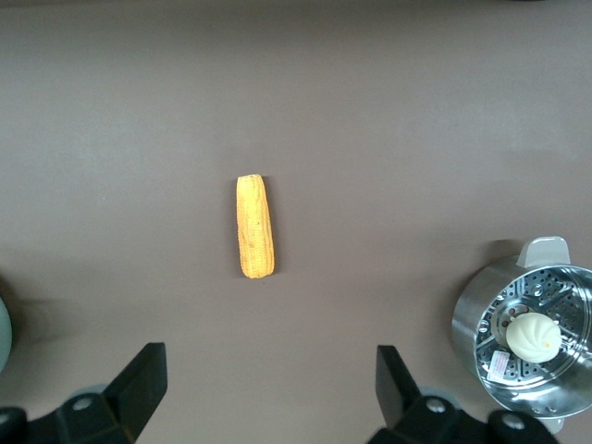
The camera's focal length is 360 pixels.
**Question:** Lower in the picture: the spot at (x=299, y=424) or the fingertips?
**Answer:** The spot at (x=299, y=424).

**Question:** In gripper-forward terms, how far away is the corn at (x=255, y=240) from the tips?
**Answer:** Approx. 36.6cm.

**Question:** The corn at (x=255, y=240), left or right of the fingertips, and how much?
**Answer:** 4.8cm to the left.

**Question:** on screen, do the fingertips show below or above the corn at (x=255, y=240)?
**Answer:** Below.

